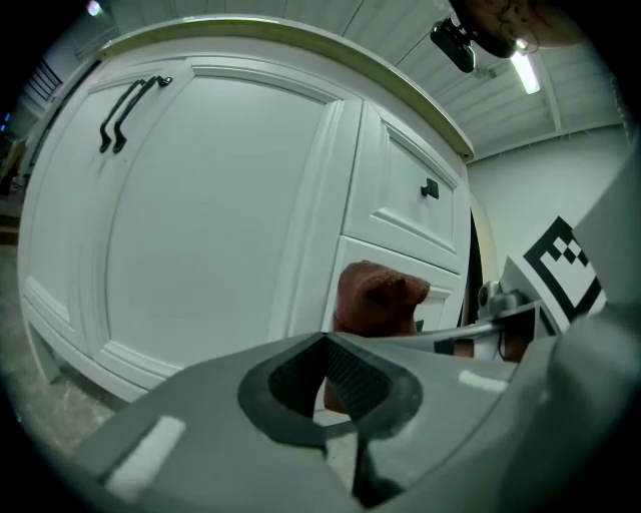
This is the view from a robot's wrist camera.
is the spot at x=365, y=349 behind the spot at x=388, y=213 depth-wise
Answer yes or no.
no
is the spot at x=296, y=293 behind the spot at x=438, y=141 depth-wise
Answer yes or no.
no
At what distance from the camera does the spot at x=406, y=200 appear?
19.7 centimetres
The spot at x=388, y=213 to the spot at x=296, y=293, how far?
14.5 centimetres
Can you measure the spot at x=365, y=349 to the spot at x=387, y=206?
16.9 centimetres
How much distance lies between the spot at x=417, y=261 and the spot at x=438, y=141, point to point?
29.6 centimetres
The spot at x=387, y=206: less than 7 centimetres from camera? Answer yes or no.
no
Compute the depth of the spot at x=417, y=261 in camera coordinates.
19.3 centimetres
